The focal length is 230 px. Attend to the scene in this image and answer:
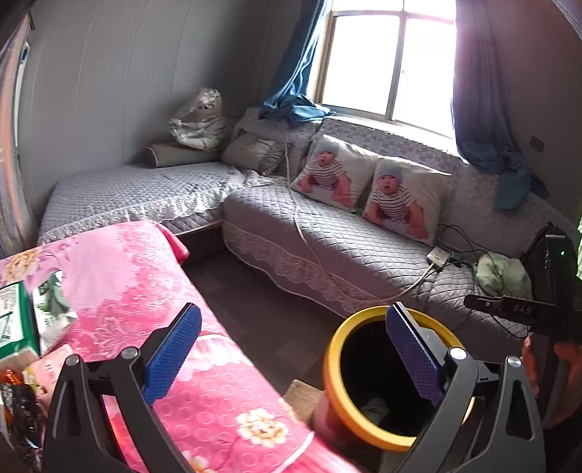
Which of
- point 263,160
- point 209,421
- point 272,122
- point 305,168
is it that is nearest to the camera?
point 209,421

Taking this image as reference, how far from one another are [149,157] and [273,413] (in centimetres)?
177.8

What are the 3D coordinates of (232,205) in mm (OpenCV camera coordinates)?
(-280, -147, 1083)

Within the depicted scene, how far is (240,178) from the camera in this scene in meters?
1.365

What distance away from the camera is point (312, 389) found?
1.560 ft

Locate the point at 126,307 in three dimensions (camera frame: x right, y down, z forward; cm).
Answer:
(-23.3, 9.9, 25.7)

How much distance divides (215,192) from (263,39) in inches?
76.18

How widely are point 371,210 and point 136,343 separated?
1080 mm

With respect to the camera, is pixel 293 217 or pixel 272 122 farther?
pixel 272 122

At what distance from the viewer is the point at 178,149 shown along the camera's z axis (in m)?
1.493

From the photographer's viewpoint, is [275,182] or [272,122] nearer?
[275,182]

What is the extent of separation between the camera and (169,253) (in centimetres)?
45.9

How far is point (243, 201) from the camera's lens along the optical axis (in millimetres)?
1057

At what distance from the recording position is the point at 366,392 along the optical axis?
41.8cm

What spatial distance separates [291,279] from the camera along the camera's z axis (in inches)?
35.97

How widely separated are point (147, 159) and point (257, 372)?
1.741 meters

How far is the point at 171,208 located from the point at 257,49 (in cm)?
198.5

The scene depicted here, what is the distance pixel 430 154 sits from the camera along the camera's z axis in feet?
3.556

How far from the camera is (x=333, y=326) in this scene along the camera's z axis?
995 millimetres

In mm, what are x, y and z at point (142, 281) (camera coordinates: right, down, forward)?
(-235, 71, 310)

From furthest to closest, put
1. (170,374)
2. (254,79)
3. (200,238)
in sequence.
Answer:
(254,79) > (200,238) > (170,374)

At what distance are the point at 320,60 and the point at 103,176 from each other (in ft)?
6.548

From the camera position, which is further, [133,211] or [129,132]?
[129,132]
